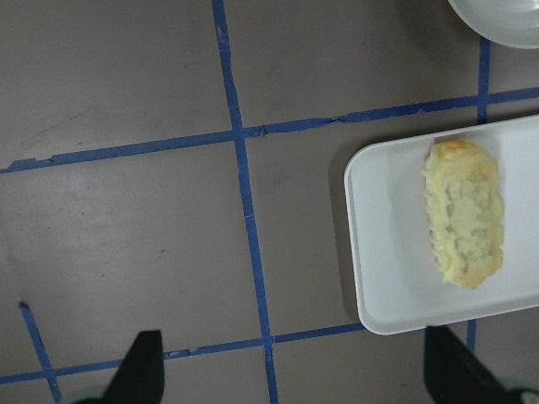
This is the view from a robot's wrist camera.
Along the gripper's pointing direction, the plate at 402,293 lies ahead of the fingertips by 30.7 centimeters.
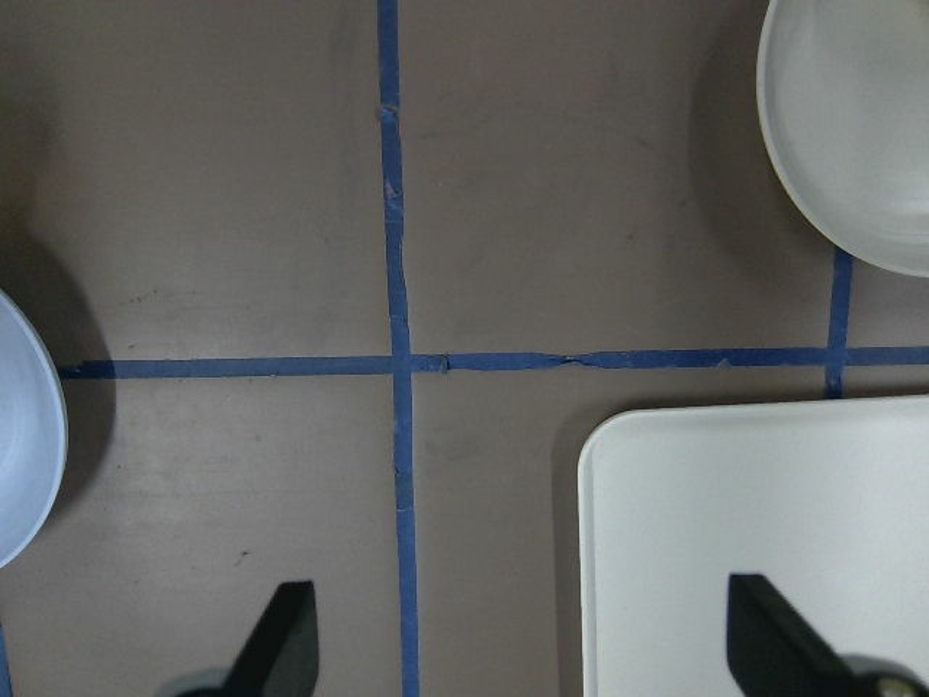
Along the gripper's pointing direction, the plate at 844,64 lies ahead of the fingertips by 19.2 centimeters.
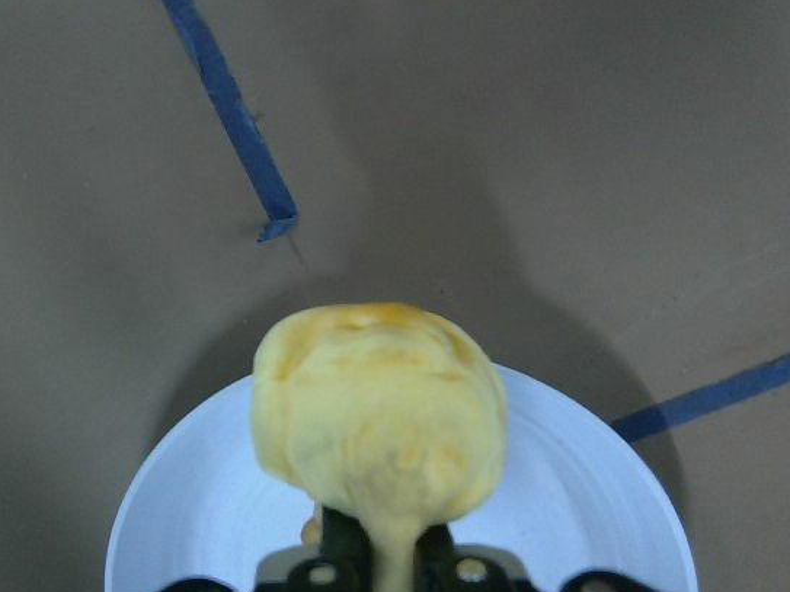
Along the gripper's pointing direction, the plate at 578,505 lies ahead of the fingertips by 7.2 centimeters.
